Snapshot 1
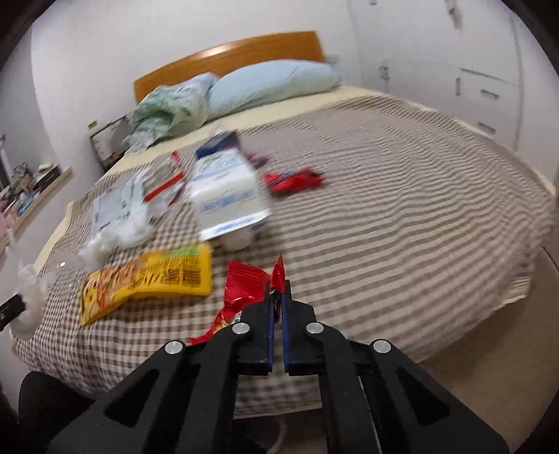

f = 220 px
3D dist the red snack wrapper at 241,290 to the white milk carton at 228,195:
0.106 meters
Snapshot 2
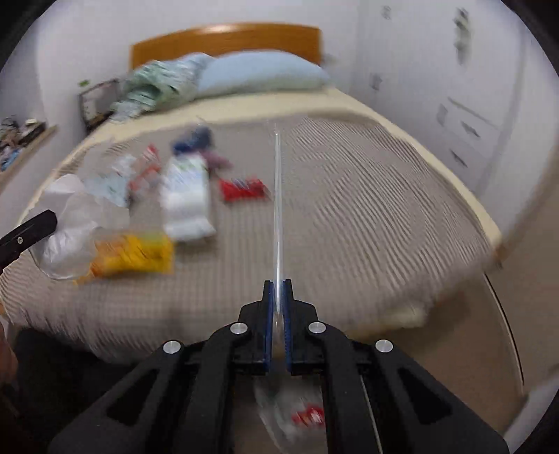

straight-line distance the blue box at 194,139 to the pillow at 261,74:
0.887 meters
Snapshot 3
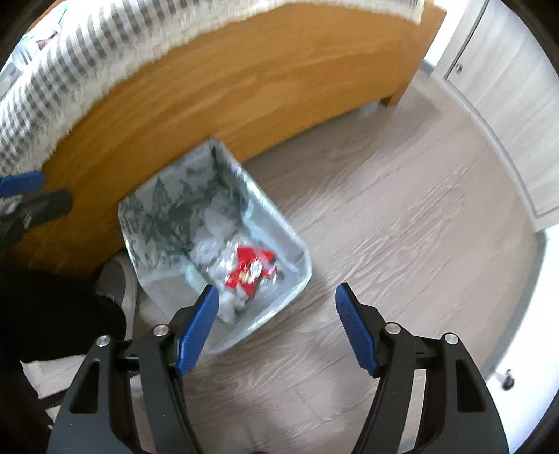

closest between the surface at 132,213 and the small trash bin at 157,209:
the surface at 132,213
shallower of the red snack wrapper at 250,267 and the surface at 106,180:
the surface at 106,180
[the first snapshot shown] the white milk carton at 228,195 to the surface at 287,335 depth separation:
0.148 meters
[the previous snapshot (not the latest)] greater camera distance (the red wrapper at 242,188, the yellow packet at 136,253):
the red wrapper
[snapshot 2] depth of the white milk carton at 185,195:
0.322 meters
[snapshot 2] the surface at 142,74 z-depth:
0.759 meters
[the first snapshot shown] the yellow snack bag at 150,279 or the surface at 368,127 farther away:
the surface at 368,127
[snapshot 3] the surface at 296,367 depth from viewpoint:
0.417 meters
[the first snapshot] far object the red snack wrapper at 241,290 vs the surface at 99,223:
the surface at 99,223
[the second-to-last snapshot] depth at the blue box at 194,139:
0.547 meters
